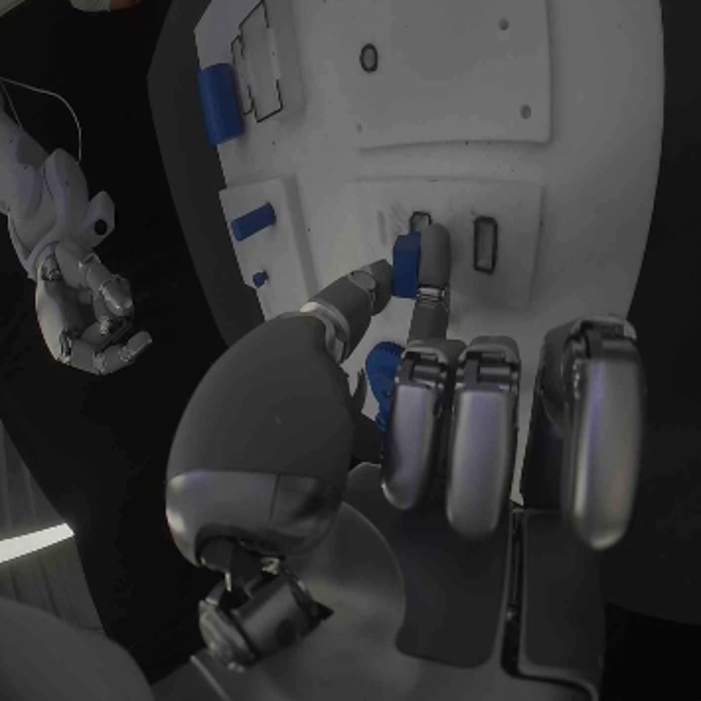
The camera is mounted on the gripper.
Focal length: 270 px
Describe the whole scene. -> A large grey robot hand reaches over a white table and pinches a blue block near a slotted white board. Other white boards and blue pieces lie around it on the table. A second robot hand is visible at the left against a dark background.
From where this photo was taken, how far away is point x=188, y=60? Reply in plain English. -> Approximately 24.1 cm.
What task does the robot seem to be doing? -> The robot seems to be fitting a blue block into a slot in a white board.
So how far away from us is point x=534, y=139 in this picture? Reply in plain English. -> Maybe 7.9 cm.
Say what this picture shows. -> A metallic robot hand holds a blue block over a white board with slots, with other blue pieces and white boards nearby.
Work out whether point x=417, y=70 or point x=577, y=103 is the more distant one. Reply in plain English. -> It's point x=417, y=70.
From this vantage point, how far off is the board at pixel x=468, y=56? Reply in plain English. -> Somewhere near 7.8 cm.
